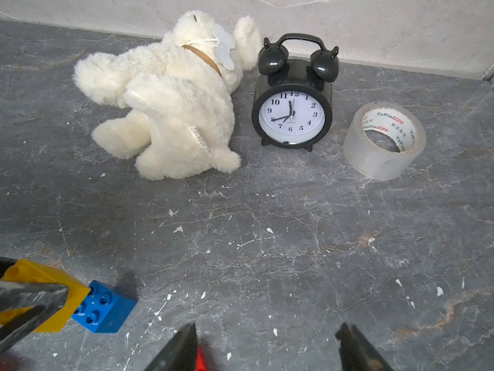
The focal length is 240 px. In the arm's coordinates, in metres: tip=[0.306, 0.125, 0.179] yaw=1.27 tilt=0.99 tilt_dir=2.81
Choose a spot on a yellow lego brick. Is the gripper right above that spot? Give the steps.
Yellow lego brick: pixel (26, 271)
Where the gripper would land: (264, 341)
Error right in the image ≈ -0.157 m
Error up in the image ≈ 0.033 m
Image right, in the arm's axes = (cos(yaw), sin(yaw)) = (cos(1.27), sin(1.27)) = (0.296, 0.955)
Image up, in the arm's axes = (-sin(yaw), cos(yaw)) = (-0.955, 0.296)
Move = error right * image right + error up * image up = -0.157 * (0.296, 0.955) + 0.033 * (-0.955, 0.296) = (-0.078, -0.140) m
Goal = tip + move = (0.306, 0.125) + (-0.078, -0.140) = (0.228, -0.015) m
Distance to move = sqrt((-0.078)^2 + (-0.140)^2) = 0.160 m
Lined up (within 0.02 m)? 0.160 >= 0.02, so no
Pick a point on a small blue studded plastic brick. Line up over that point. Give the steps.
Small blue studded plastic brick: pixel (103, 310)
Where the gripper would land: (264, 341)
Error right in the image ≈ -0.142 m
Error up in the image ≈ 0.020 m
Image right, in the arm's axes = (cos(yaw), sin(yaw)) = (cos(1.27), sin(1.27)) = (0.296, 0.955)
Image up, in the arm's axes = (-sin(yaw), cos(yaw)) = (-0.955, 0.296)
Move = error right * image right + error up * image up = -0.142 * (0.296, 0.955) + 0.020 * (-0.955, 0.296) = (-0.061, -0.130) m
Goal = tip + move = (0.306, 0.125) + (-0.061, -0.130) = (0.245, -0.005) m
Distance to move = sqrt((-0.061)^2 + (-0.130)^2) = 0.144 m
Lined up before moving (within 0.02 m)? 0.144 >= 0.02, so no
